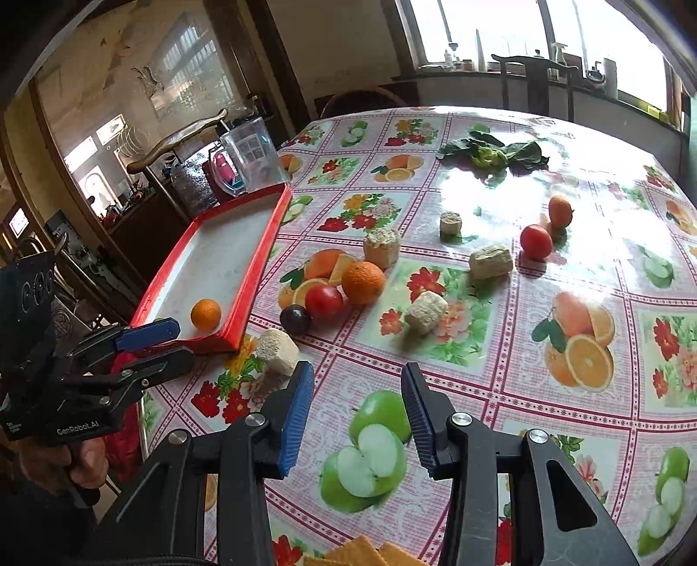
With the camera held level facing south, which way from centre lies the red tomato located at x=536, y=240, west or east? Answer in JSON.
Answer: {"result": "west"}
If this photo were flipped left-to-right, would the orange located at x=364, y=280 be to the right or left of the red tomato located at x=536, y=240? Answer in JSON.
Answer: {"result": "right"}
